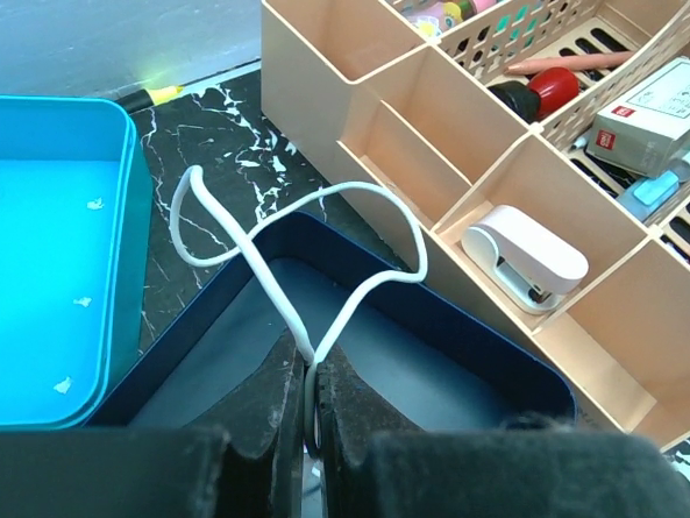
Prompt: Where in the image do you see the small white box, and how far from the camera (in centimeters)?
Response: [666, 105], 34.8 centimetres

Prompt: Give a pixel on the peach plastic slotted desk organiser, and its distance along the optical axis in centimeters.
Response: [648, 350], 28.6 centimetres

